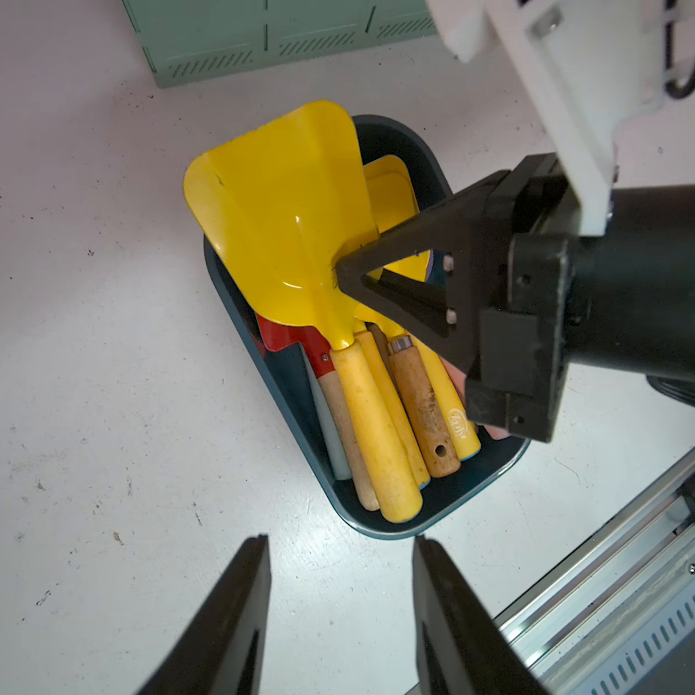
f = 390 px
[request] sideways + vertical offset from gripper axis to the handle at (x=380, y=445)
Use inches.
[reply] Right: 1.0 inches; down: 2.9 inches
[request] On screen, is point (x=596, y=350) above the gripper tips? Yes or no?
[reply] Yes
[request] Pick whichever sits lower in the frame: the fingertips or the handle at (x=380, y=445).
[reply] The fingertips
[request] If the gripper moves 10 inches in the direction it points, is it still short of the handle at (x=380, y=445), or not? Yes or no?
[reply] No
